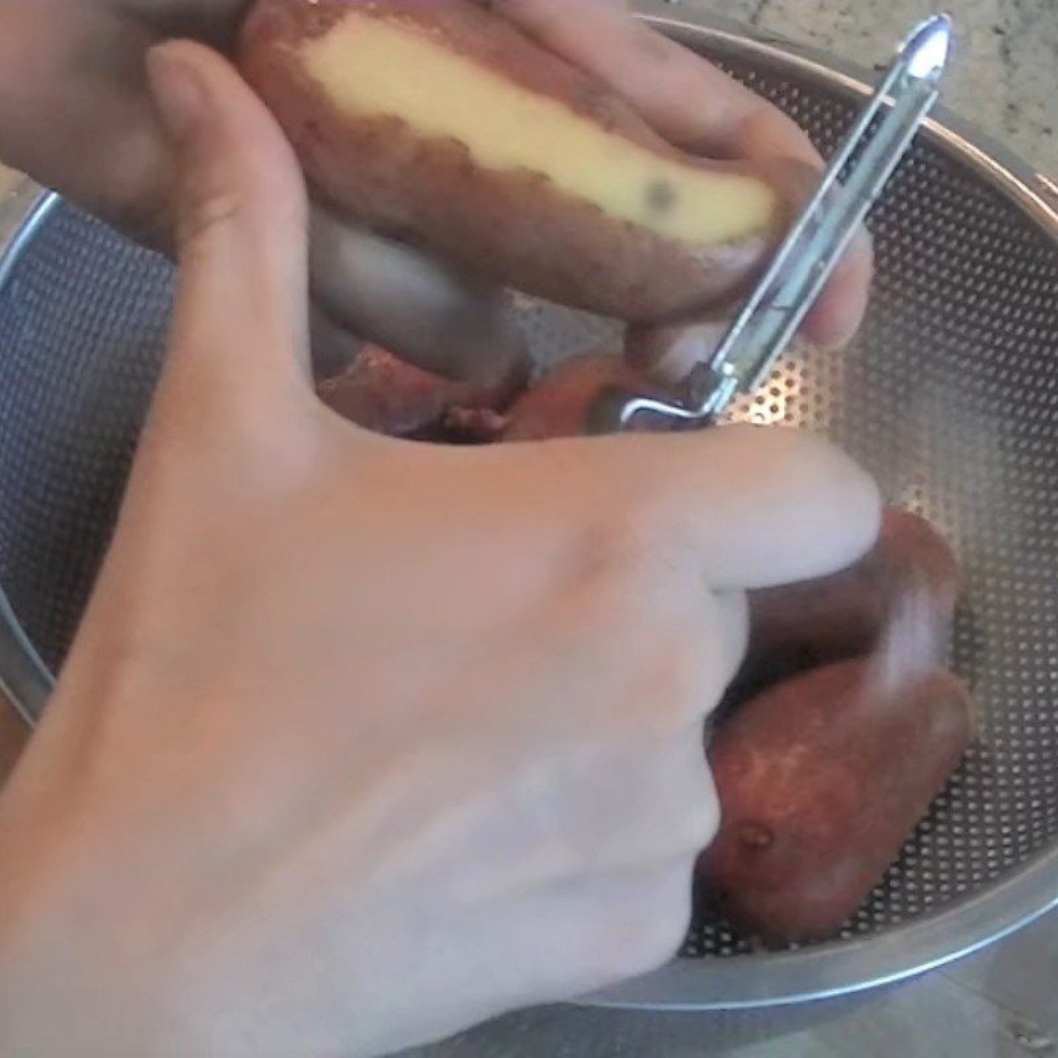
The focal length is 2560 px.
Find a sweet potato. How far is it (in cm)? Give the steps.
Pixel: (827, 792)
Edges: (729, 914), (933, 671)
Apparent span = sqrt((933 - 729)^2 + (914 - 671)^2) = 317 px
Real span ≈ 6.2 cm
Distance from the camera = focal length * real span / apparent span = 2560 * 6.2 / 317 = 50.1 cm
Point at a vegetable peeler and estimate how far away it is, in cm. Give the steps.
Pixel: (813, 237)
Edges: (683, 423), (948, 19)
Apparent span = sqrt((948 - 683)^2 + (423 - 19)^2) = 483 px
Real span ≈ 8.0 cm
Distance from the camera = focal length * real span / apparent span = 2560 * 8.0 / 483 = 42.4 cm
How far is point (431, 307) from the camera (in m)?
0.453
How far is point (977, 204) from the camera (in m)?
0.572
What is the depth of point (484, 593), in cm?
34.9
